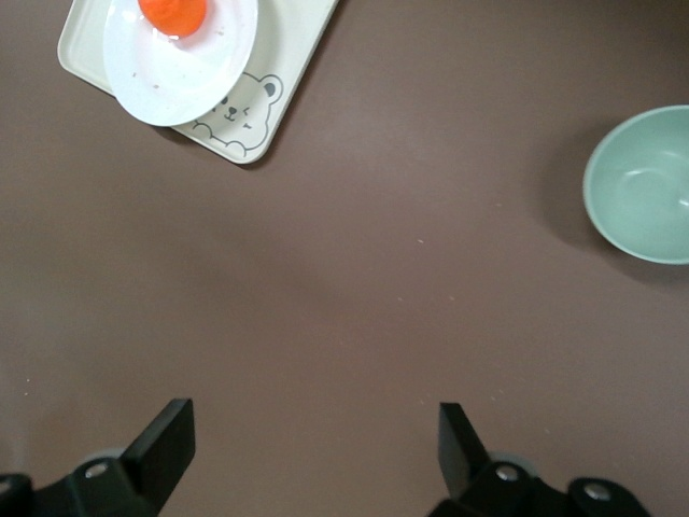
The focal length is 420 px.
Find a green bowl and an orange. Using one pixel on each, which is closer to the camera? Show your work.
Green bowl: pixel (637, 169), depth ≈ 36.3 cm
Orange: pixel (173, 16), depth ≈ 47.8 cm
Compare the depths: 36.3 < 47.8
Closer to the camera: green bowl
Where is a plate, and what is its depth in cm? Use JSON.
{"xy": [168, 80], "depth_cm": 53.4}
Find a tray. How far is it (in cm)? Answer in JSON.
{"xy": [240, 128], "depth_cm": 49.8}
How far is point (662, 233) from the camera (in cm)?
35.4
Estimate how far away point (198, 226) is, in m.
0.518
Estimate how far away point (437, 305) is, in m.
0.425
